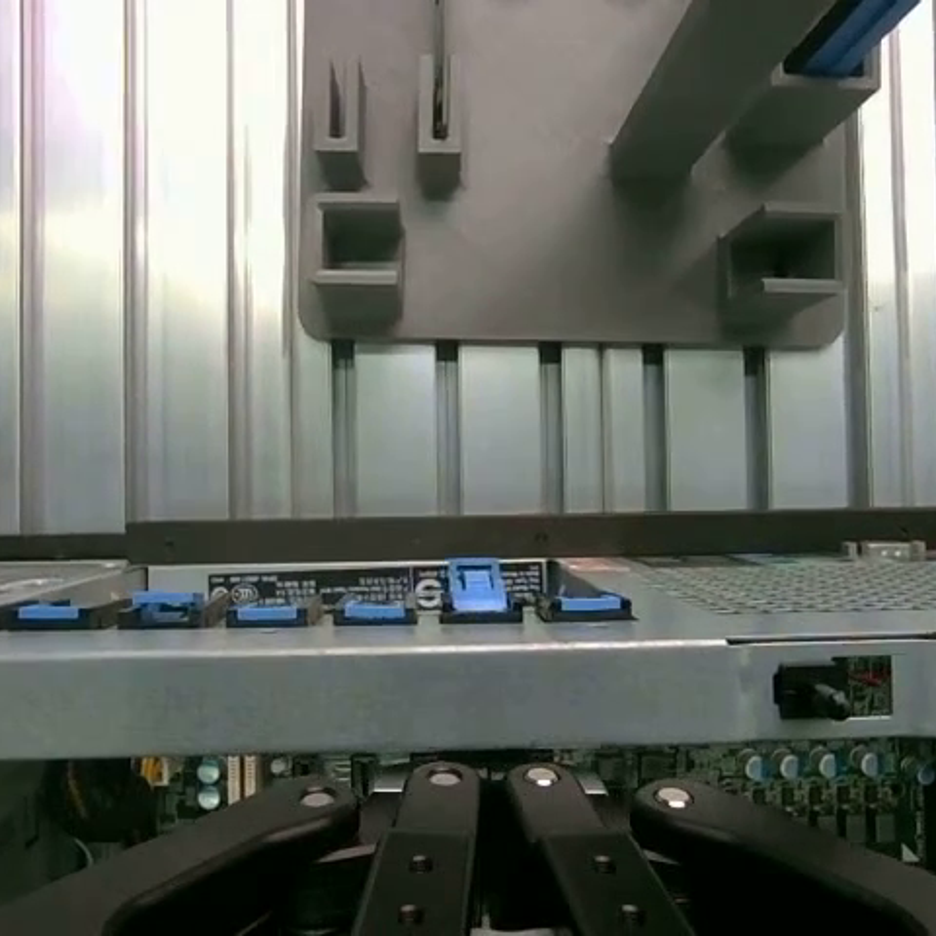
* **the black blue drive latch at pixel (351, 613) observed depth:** 145 mm
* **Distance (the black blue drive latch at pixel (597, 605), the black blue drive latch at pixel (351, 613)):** 46 mm
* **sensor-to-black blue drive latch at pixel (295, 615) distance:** 144 mm
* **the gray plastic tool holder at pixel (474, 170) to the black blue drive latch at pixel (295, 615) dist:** 209 mm
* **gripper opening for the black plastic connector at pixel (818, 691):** 12 mm
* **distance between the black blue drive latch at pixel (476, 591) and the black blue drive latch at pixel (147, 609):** 64 mm
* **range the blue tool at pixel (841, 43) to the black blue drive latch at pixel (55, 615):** 276 mm
